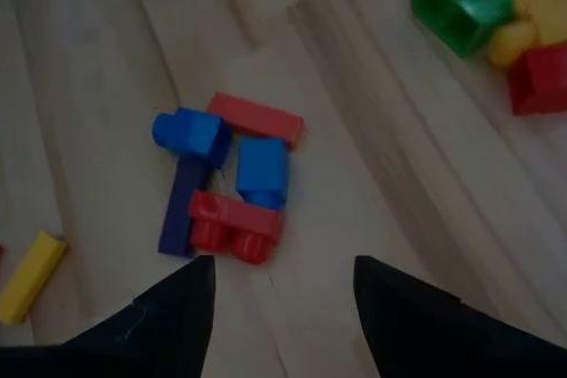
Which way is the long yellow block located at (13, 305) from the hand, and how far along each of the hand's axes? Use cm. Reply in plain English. Approximately 20.4 cm to the left, 12.2 cm down and 15.2 cm forward.
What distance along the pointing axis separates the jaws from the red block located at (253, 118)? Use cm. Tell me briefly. Roughly 19.8 cm.
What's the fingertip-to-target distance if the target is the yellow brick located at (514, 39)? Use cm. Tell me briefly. approx 24.9 cm
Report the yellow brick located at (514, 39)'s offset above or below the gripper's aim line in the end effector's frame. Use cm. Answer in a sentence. For the arm to point straight at the yellow brick located at (514, 39), its up/down shift in gripper coordinates is 7.5 cm up.
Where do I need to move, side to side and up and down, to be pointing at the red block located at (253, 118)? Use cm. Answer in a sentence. Shift 1.1 cm to the left and 1.9 cm up.
